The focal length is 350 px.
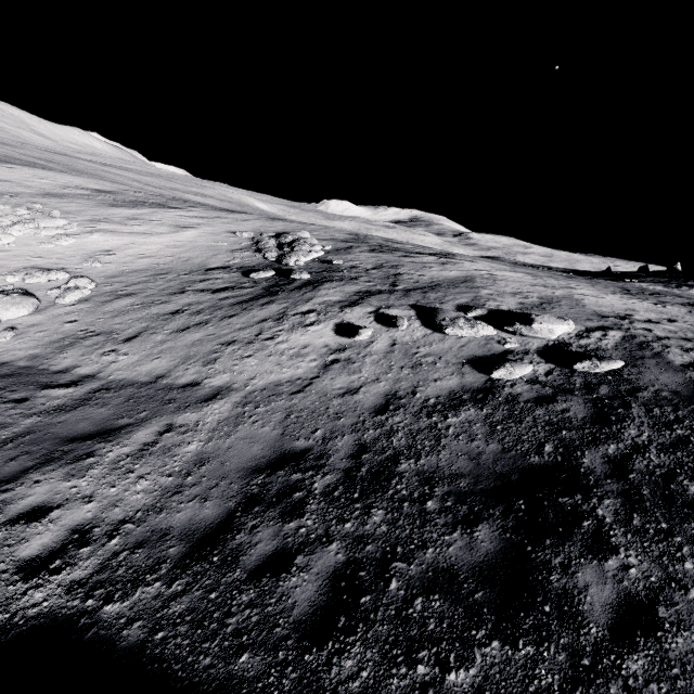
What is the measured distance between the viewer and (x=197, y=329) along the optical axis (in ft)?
38.3

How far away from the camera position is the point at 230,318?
12039mm

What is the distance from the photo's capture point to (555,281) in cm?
2077

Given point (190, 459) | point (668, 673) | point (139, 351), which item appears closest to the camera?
point (668, 673)

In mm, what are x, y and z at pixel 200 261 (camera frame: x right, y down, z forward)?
(-7384, -4278, 17438)

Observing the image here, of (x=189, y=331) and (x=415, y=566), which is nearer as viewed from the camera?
(x=415, y=566)

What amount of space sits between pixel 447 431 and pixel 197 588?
4820 mm

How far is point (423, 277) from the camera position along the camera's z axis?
15328mm

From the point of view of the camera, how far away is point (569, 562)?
4.44 meters

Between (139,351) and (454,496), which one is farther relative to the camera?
(139,351)

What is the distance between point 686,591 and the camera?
403 cm

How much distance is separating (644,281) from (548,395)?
62.4 m

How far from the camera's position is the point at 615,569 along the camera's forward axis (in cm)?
431

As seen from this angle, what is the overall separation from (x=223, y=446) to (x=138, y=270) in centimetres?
1328

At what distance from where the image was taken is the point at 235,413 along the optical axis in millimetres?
8023

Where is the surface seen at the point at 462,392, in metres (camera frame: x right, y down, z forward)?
(2.64, 1.03, 7.93)

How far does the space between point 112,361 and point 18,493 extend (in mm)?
5133

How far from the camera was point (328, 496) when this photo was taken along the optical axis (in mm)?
5762

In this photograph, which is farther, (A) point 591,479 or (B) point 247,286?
(B) point 247,286

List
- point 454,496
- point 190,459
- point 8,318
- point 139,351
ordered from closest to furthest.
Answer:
1. point 454,496
2. point 190,459
3. point 139,351
4. point 8,318

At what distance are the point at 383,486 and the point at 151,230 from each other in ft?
73.3

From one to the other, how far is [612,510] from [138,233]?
80.1ft

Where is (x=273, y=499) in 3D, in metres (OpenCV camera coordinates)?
(-1.22, 2.55, 5.80)
